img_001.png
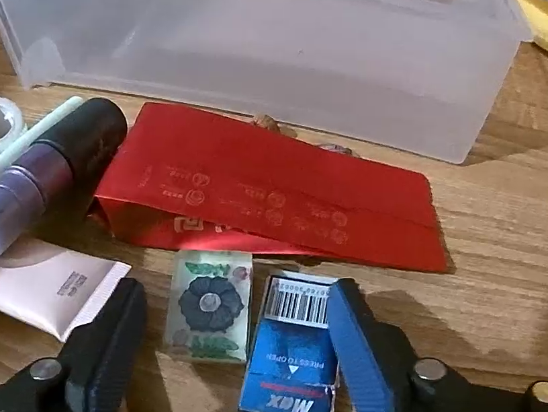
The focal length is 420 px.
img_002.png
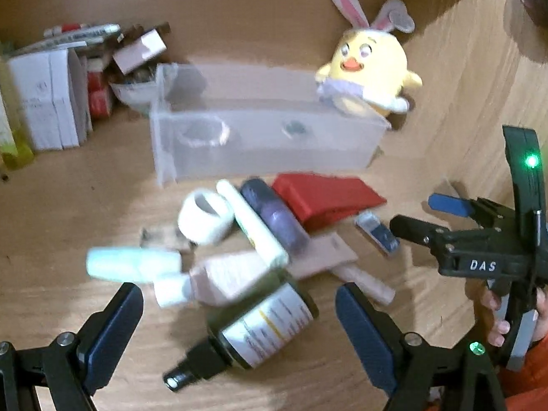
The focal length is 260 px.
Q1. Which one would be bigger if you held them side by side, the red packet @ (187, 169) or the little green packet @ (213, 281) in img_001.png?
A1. The red packet.

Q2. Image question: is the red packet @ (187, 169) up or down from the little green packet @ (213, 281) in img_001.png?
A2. Up.

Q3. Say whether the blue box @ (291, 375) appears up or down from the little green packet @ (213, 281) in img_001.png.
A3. Down.

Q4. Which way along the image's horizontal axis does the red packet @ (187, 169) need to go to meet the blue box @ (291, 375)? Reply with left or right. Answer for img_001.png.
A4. Right.

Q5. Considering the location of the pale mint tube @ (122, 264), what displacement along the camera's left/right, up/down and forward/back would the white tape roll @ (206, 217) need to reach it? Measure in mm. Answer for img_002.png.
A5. Left 58 mm / down 33 mm / back 15 mm.

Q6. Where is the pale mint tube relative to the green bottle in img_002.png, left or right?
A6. Left.

